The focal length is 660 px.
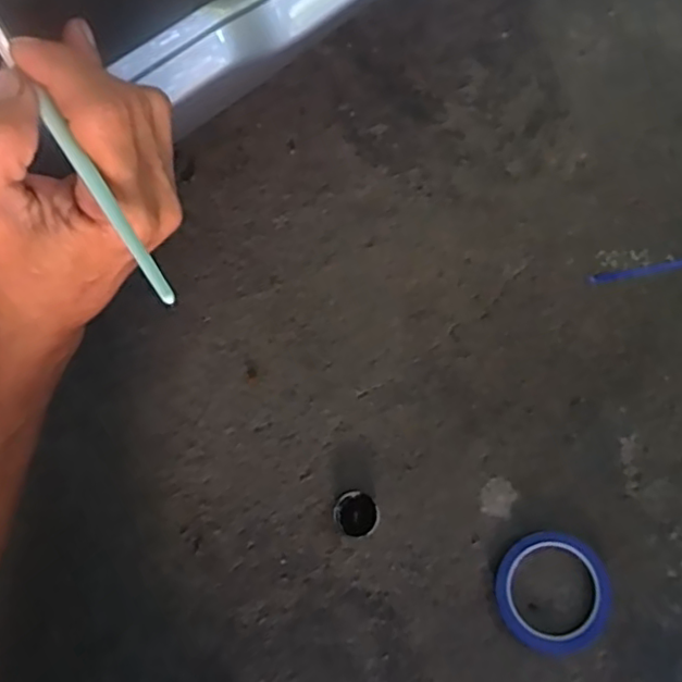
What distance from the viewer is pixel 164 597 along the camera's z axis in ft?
1.983

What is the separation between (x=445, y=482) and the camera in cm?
62.0

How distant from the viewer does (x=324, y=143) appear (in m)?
0.743

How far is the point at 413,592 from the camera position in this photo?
0.592 metres

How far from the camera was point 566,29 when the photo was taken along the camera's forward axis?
0.774 m

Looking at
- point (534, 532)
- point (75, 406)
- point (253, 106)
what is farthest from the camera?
point (253, 106)

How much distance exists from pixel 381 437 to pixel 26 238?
0.433 metres

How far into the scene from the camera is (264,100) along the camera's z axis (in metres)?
0.768

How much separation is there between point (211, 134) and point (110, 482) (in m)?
0.392

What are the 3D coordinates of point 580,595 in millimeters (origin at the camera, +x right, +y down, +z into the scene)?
(215, 228, 585)

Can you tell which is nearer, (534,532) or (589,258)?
(534,532)

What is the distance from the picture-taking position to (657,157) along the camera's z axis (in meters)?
0.716

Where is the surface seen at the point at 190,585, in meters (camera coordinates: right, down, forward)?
(-0.135, 0.221, 0.607)

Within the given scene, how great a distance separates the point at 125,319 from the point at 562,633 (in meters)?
0.514

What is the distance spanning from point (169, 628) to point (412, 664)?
21.7cm

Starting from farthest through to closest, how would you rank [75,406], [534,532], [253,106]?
[253,106] → [75,406] → [534,532]

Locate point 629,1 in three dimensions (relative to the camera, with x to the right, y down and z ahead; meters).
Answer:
(0.347, -0.408, 0.782)

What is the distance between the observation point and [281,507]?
625mm

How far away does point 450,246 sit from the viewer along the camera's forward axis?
700 mm

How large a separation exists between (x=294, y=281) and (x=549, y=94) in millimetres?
367

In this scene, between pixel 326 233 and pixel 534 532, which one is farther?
pixel 326 233

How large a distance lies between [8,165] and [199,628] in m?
0.471

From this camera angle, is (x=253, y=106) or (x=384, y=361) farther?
(x=253, y=106)
